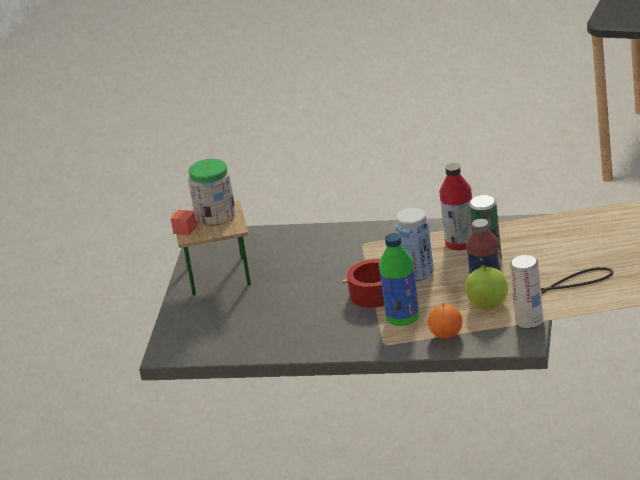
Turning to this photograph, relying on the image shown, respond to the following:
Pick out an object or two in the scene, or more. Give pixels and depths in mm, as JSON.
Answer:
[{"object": "jar", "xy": [211, 192], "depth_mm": 4700}]

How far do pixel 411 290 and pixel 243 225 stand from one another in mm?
389

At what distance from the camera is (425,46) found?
7298mm

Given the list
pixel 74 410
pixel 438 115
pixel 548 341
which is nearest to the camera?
pixel 548 341

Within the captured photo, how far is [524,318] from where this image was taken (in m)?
4.500

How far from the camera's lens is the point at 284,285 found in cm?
476.0

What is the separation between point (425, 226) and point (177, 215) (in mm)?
487

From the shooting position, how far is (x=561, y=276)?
4660 mm

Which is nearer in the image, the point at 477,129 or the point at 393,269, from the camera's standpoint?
the point at 393,269

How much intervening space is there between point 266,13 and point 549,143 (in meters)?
1.331

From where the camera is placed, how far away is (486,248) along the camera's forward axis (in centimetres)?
459.3

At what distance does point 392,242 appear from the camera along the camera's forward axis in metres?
4.506

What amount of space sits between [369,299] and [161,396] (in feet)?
4.315

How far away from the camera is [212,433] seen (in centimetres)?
567.4

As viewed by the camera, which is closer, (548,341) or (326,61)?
(548,341)

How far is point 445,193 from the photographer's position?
4.738 meters

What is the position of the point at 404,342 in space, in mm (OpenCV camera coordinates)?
(158, 192, 4529)

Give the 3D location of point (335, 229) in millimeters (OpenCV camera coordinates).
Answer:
(32, -21, 4923)
